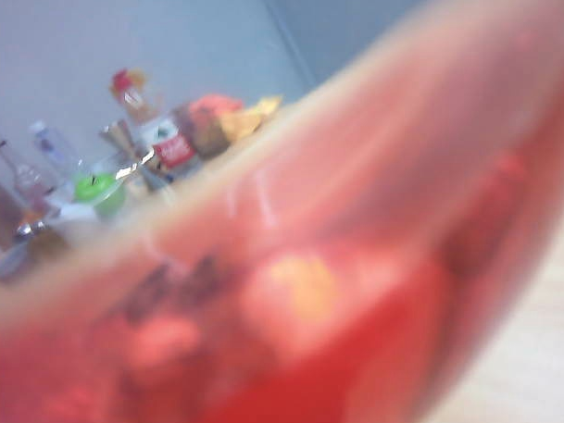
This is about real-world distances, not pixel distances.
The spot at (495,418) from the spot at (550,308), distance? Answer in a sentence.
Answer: It's about 7.9 centimetres.
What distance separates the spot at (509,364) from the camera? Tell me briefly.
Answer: Estimated at 23.6 centimetres.
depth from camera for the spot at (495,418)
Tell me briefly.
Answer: Approximately 21.6 centimetres.
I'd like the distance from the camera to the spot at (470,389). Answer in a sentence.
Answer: It's roughly 23.5 centimetres from the lens.
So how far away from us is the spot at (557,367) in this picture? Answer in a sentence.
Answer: I'd estimate 22.1 centimetres.
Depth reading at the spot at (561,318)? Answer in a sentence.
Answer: I'd estimate 24.2 centimetres.
